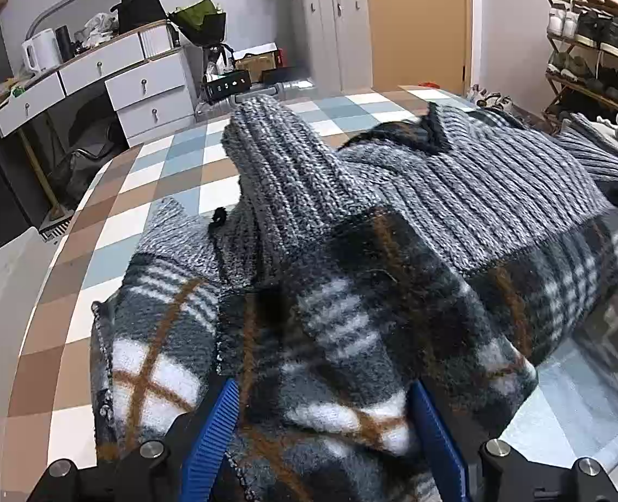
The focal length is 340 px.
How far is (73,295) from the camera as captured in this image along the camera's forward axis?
246 millimetres

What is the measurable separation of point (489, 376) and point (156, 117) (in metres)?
1.526

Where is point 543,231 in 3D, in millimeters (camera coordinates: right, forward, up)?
(97, 114, 12)

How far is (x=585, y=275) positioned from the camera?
117 mm

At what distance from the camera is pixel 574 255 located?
115 mm

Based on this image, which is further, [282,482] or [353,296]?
[353,296]

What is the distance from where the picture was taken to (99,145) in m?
1.327

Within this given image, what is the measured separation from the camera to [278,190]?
11.2cm

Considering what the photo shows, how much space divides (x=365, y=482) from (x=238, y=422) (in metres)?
0.044

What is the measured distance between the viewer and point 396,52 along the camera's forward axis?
168.7 centimetres

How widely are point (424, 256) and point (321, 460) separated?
2.70 inches

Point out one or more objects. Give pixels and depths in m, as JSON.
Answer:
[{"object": "checked bedspread", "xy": [170, 173], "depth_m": 0.400}, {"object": "sweater", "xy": [376, 232], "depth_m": 0.102}]

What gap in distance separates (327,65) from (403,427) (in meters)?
1.480

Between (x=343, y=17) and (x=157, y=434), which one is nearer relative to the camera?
(x=157, y=434)

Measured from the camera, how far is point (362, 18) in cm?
116.5

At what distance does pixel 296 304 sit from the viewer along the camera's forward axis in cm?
10.0

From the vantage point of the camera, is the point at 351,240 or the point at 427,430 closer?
the point at 427,430

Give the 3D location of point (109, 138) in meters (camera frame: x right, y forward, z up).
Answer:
(-0.960, 1.349, 0.577)
